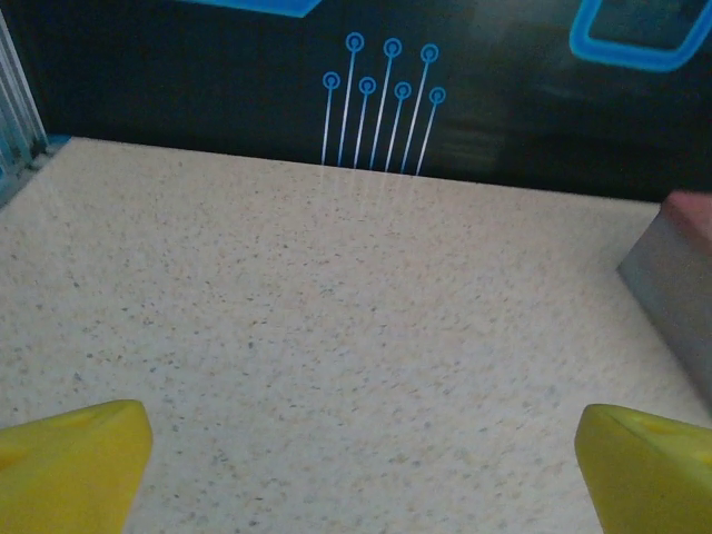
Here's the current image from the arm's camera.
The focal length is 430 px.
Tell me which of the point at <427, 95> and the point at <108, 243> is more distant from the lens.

The point at <427, 95> sits farther back.

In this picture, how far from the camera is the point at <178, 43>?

Depth: 42.1 cm.

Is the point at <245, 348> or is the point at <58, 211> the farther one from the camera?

The point at <58, 211>, by depth.

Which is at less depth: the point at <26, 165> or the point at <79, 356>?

The point at <79, 356> sits closer.

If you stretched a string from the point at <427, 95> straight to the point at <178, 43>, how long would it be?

They're about 25.5 cm apart.

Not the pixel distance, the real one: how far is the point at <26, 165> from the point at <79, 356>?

Around 26.6 cm, point to point.

